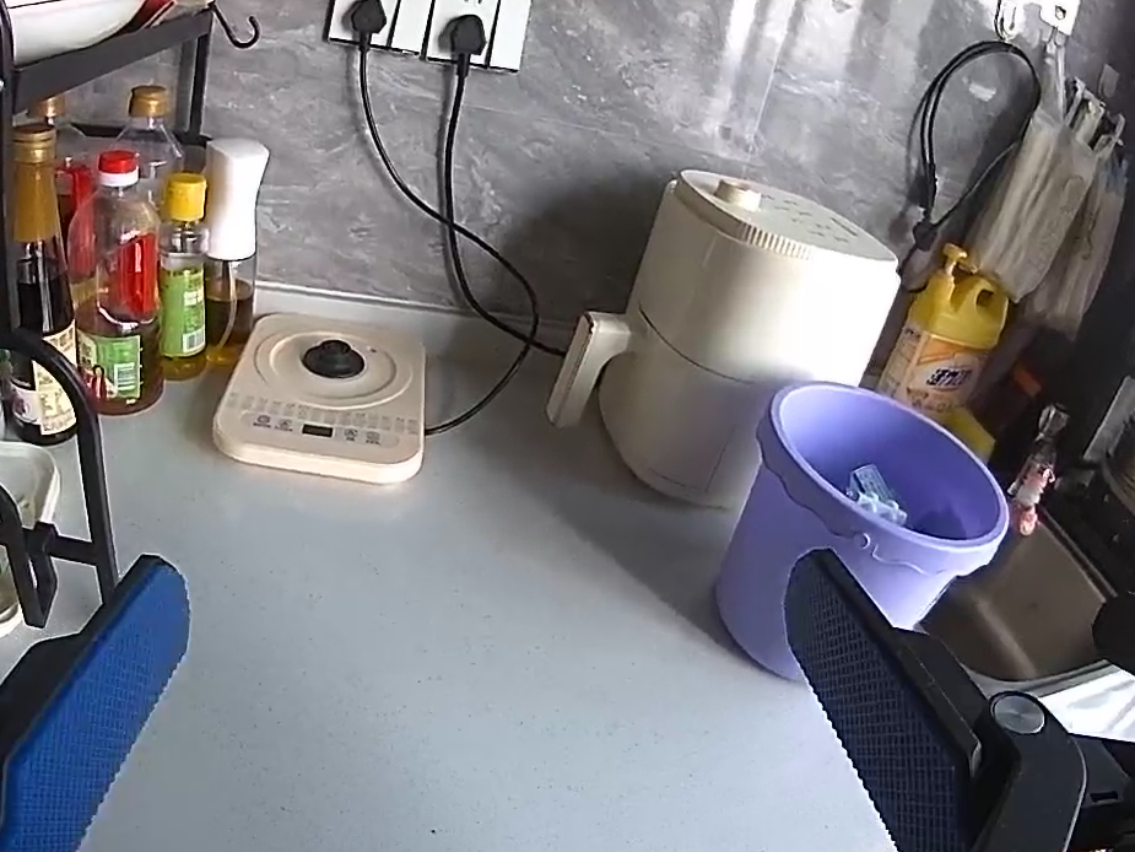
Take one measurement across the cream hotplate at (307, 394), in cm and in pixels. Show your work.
True size ~ 17.1 cm
Endpoints: (229, 382), (423, 413)
Apparent size = sqrt((423 - 229)**2 + (413 - 382)**2) = 196 px
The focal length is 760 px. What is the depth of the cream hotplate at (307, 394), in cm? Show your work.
Distance from the camera = focal length * true size / apparent size = 760 * 17.1 / 196 = 66.3 cm
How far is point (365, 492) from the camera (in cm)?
58.6
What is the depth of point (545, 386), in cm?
79.2
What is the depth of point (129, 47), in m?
0.396
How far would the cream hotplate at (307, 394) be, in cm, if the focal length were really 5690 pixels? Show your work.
Distance from the camera = focal length * true size / apparent size = 5690 * 17.1 / 196 = 496.4 cm
